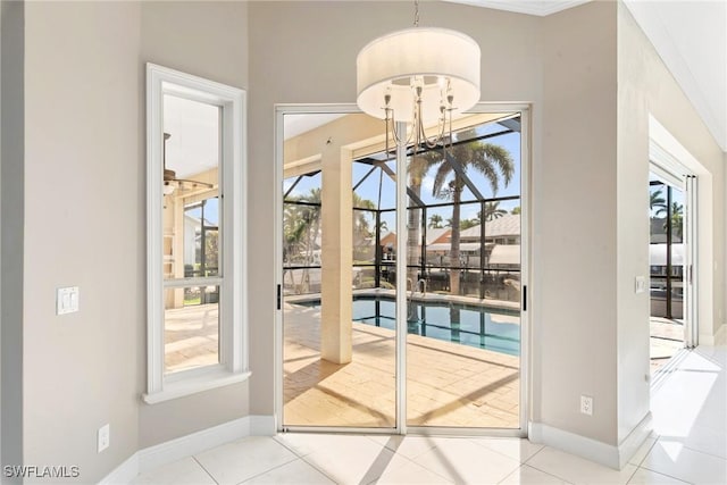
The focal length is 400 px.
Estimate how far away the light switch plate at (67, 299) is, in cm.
193.6
